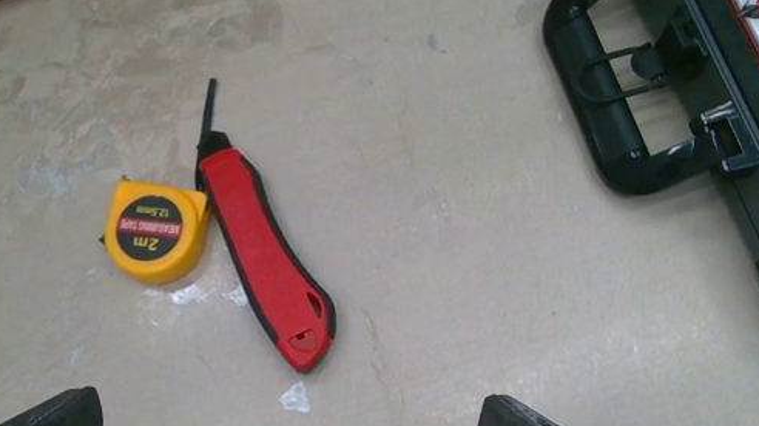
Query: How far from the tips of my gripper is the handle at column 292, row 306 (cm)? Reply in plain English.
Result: The distance from the fingertips to the handle at column 292, row 306 is 21.6 cm.
